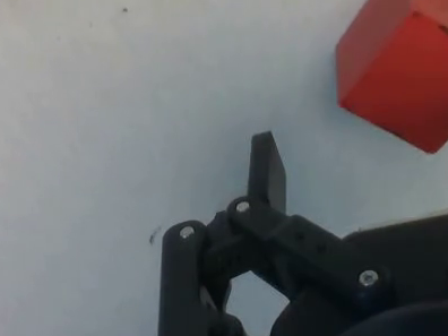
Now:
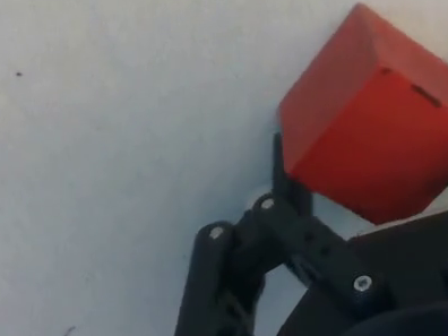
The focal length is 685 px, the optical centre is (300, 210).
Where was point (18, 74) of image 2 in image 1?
[125, 10]
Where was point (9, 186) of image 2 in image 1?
[116, 104]
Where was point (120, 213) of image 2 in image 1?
[204, 129]
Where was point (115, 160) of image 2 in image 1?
[201, 84]
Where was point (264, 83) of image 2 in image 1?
[325, 19]
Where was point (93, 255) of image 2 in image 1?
[181, 164]
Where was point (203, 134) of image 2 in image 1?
[273, 63]
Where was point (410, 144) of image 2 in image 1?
[442, 73]
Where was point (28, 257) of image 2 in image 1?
[130, 164]
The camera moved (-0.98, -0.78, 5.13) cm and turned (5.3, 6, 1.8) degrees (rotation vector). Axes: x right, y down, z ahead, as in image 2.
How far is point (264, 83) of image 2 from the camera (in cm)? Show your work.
Match in image 1: (325, 19)
Lens distortion: small
With the camera's turn undone = (325, 19) rotated by (-5.3, -6, -1.8) degrees = (248, 86)
Shift in x = 248 - 264 = -16 px
Pixels from centre = 248 - 300 = -52 px
Depth = (focal length * move right - pixels from centre * move ahead) / shift = (685 * (-0.98) - (-52) * 5.13) / (-16) = (-671.3 - (-266.76)) / (-16) = -404.54 / (-16) = 25.3 cm
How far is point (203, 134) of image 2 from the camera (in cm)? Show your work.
Match in image 1: (273, 63)
Lens distortion: small
With the camera's turn undone = (273, 63) rotated by (-5.3, -6, -1.8) degrees = (198, 129)
Shift in x = 198 - 203 = -5 px, too small to triangulate
Depth by eye ≈ 26.6 cm
